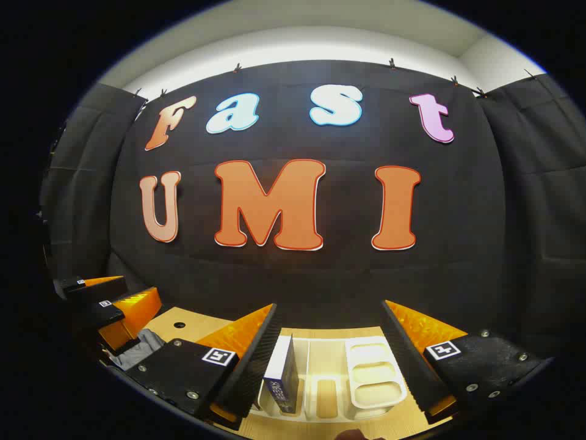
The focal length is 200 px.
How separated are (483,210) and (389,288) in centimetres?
53.2

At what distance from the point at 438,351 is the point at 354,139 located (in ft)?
2.076

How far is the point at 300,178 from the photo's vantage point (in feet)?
1.889

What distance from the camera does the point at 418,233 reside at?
548 millimetres

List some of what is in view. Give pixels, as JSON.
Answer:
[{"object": "schoolbag", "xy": [141, 348]}]

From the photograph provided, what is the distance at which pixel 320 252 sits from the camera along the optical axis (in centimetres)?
59.6

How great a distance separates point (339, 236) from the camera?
1.907 ft

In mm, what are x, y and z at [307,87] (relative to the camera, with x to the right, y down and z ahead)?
(31, -563, 576)

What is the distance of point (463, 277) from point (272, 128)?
96.4 cm

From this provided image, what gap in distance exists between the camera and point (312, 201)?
0.577m

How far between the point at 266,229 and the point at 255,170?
0.211 meters

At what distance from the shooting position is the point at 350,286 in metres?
0.599

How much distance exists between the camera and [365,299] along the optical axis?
1.964ft

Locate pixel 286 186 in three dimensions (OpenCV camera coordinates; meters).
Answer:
(-0.021, -0.115, 0.583)

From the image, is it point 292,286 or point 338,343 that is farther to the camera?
point 292,286

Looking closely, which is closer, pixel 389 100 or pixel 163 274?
pixel 389 100

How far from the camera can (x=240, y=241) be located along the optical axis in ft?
2.050

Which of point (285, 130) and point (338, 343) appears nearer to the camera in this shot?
point (338, 343)
